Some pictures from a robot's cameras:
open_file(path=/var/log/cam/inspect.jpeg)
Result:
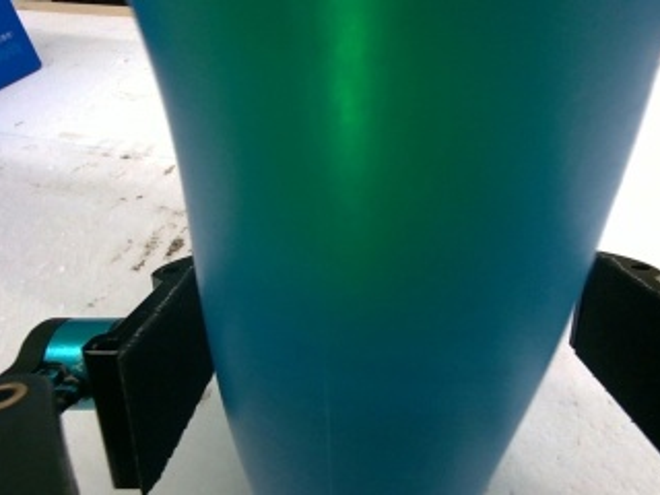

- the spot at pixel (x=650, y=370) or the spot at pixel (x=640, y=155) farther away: The spot at pixel (x=640, y=155)
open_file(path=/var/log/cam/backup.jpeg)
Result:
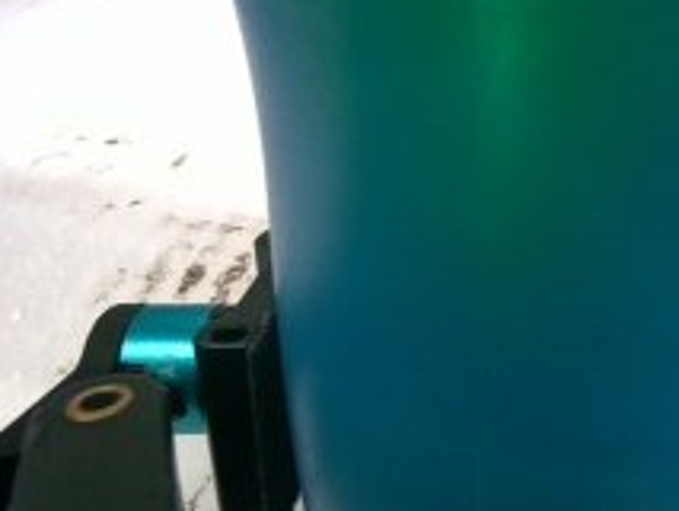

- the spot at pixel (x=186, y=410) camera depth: 0.08 m
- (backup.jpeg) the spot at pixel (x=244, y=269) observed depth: 0.20 m
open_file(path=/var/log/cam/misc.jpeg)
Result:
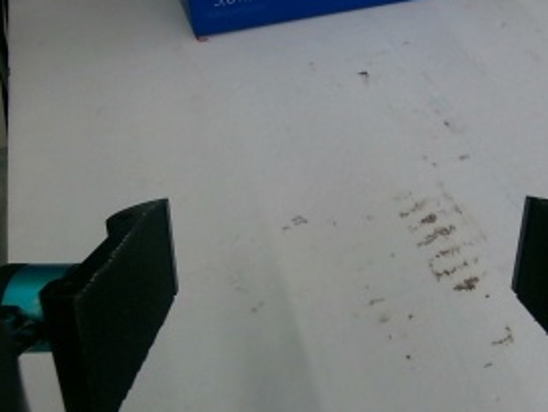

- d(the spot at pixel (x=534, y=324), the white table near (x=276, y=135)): 0.20 m
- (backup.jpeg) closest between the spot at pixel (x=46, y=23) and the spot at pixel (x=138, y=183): The spot at pixel (x=138, y=183)
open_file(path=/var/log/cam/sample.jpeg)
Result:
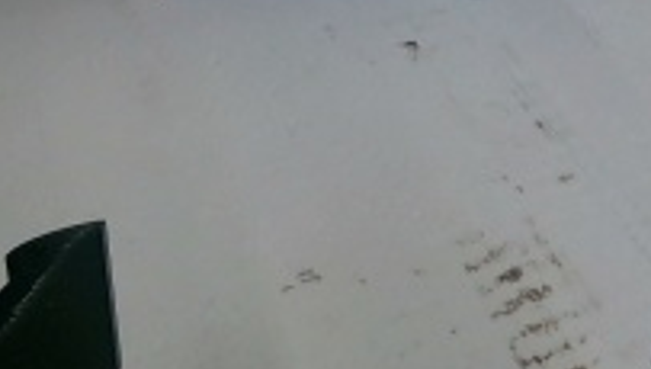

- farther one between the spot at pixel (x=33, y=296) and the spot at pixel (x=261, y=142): The spot at pixel (x=261, y=142)
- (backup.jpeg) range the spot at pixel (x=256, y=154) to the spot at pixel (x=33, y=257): 0.07 m
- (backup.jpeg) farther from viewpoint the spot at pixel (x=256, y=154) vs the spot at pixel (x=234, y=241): The spot at pixel (x=256, y=154)
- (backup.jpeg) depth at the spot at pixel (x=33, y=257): 0.22 m
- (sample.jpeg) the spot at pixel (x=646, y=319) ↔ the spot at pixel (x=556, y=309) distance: 0.04 m
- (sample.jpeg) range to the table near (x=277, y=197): 0.29 m
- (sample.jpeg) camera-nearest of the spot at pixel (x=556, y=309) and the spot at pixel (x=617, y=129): The spot at pixel (x=556, y=309)
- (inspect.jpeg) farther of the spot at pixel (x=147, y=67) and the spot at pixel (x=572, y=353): The spot at pixel (x=147, y=67)
